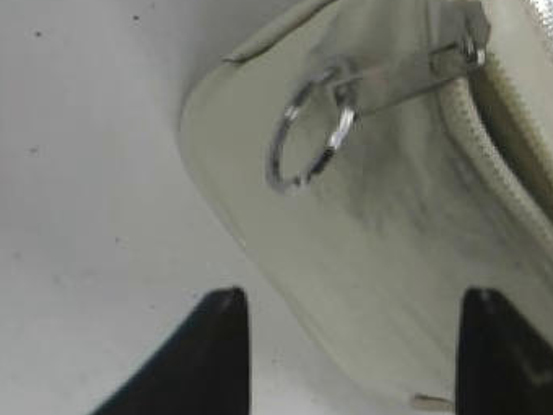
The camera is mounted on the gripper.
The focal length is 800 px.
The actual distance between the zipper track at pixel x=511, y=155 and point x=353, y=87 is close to 38 millimetres.
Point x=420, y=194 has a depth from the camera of 162 millimetres.
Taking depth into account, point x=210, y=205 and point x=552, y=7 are 143 millimetres apart.
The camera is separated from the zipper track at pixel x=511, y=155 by 140 millimetres.
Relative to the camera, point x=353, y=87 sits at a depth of 163 millimetres.
